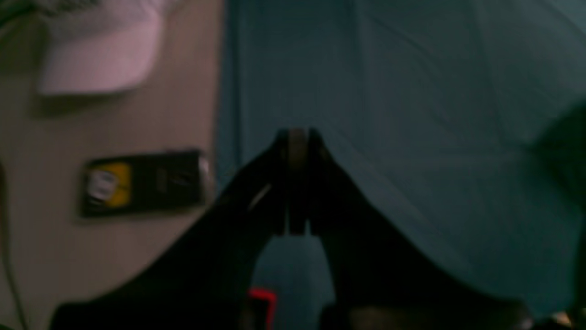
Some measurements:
**Would you mind estimating how wide the yellow-black label is?**
Approx. 65 mm

**Find the distance between the yellow-black label at pixel column 142, row 184 and the teal cloth at pixel column 435, row 114.**
Approx. 330 mm

